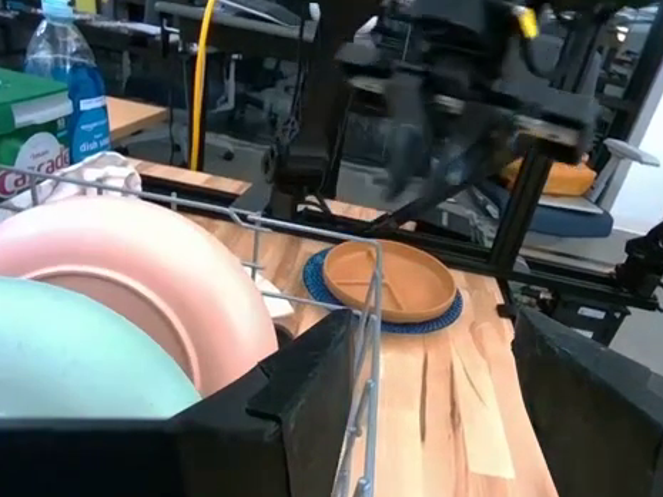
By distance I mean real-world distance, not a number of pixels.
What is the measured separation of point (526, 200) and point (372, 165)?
2943 millimetres

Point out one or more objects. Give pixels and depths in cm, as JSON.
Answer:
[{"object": "navy plate", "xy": [437, 323], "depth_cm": 56.9}]

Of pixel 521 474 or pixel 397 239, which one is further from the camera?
pixel 397 239

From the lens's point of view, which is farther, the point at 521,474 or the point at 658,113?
the point at 658,113

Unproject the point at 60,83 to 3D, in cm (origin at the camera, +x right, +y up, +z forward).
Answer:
(-31.2, 19.2, 56.9)

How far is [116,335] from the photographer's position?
0.609ft

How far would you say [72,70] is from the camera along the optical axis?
613 millimetres

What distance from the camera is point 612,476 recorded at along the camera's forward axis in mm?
61

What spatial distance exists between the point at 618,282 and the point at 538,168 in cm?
28.2

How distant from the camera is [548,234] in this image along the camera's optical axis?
1.689 metres

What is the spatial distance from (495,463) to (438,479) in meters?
0.062

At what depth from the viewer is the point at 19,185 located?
1.705 ft

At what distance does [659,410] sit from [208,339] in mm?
199

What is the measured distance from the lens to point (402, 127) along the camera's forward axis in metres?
0.312

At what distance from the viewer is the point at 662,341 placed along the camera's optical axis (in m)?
1.989

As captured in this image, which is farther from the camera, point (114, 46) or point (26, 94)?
point (114, 46)

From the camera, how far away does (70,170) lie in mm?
579

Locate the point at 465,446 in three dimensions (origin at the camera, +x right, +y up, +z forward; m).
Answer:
(0.128, -0.189, 0.425)
